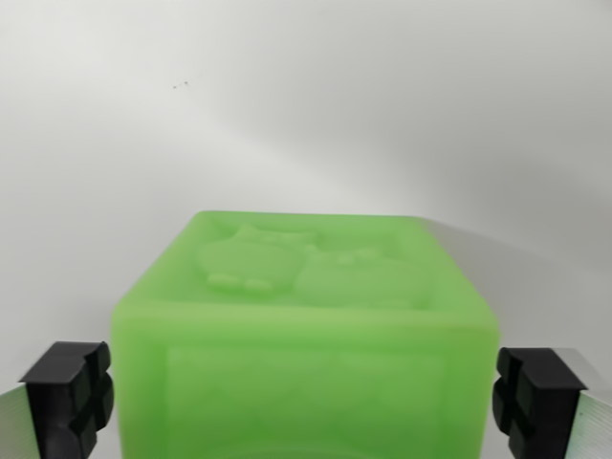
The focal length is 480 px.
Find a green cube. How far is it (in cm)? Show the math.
Location: (279, 337)
Opposite edges: (113, 335), (497, 335)
Size in the image = 497 − 113 = 384 px
Real size ≈ 5.3 cm
Depth = focal length × real size / size in the image = 480 × 5.3 / 384 = 6.6 cm
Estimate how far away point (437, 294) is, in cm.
7.7
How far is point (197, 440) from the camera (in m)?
0.072
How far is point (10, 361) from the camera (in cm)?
12.7
